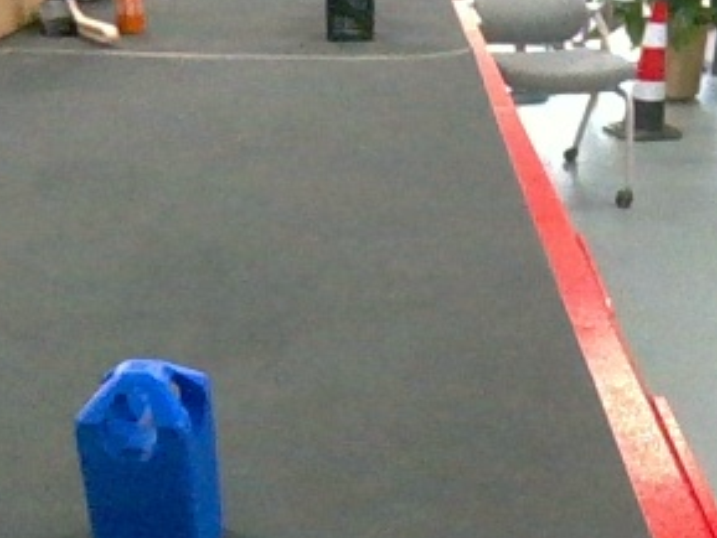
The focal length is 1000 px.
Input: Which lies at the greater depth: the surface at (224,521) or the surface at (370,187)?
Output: the surface at (370,187)
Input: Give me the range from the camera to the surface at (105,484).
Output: 39.4 centimetres
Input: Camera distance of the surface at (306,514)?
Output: 46.6 centimetres
